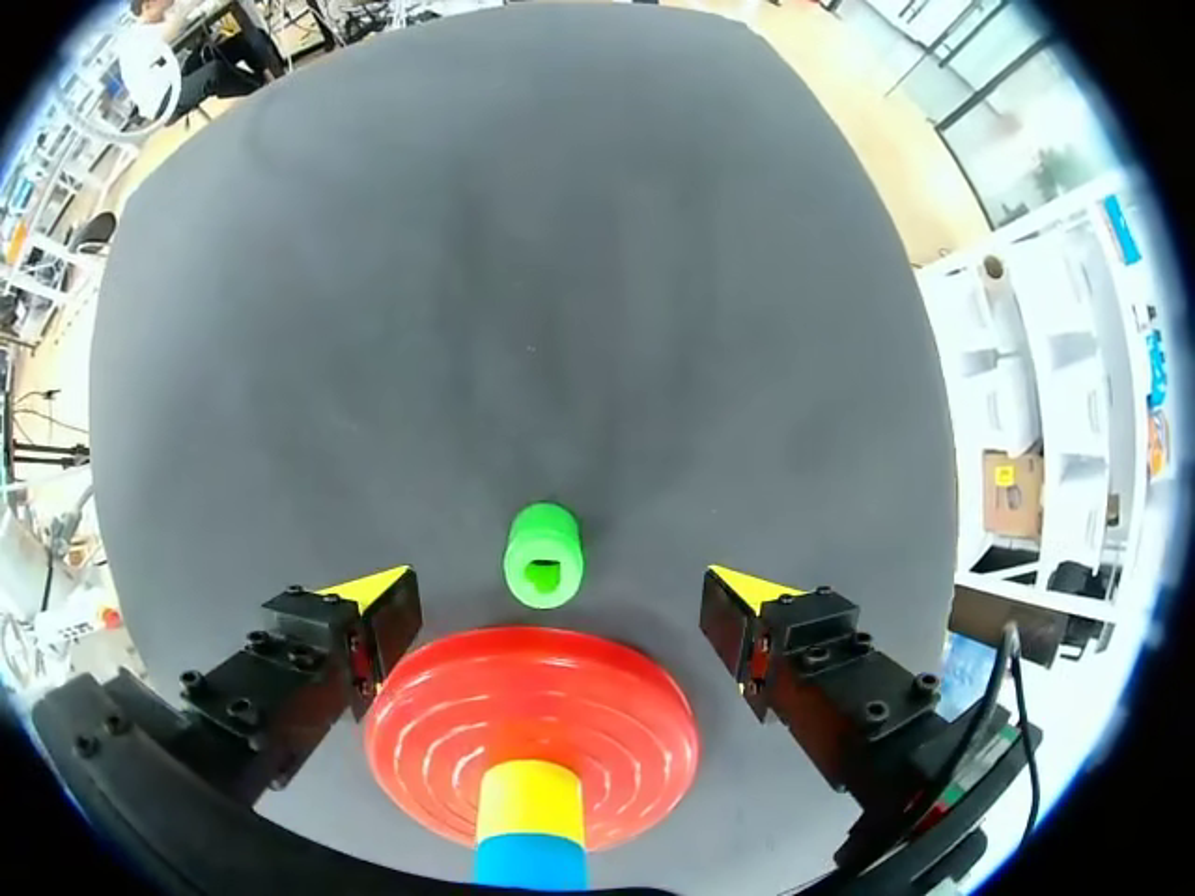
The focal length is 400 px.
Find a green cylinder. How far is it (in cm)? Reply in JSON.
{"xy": [553, 555], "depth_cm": 11.0}
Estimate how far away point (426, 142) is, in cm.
16.2
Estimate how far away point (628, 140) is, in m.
0.17
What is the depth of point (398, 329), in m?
0.16
